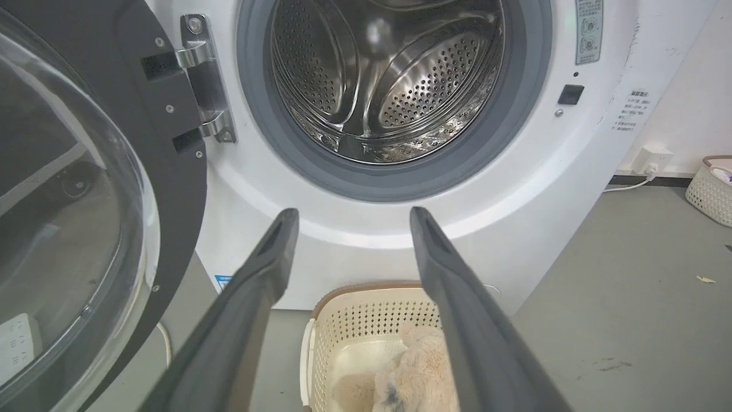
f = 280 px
(1) Quick check: how far is the surface at 653,169 from the surface at 214,226? A rough figure will do.
Solution: 135 cm.
(2) Tell me how far it is between the surface at 284,40 and the surface at 589,285. A rough figure will do.
Solution: 85 cm.
(3) How far from the camera would you say the surface at 322,248 is? A rough figure will do.
Solution: 45 cm.
(4) Depth check: which is nearer the camera, the surface at 214,226 or the surface at 284,40?
Solution: The surface at 284,40.
(5) ok so the surface at 653,169 and the surface at 424,390, which one is further away from the camera in this shot
Solution: The surface at 653,169.
(6) Does the surface at 605,153 appear closer to the camera than the surface at 589,285 in this picture?
Solution: Yep.
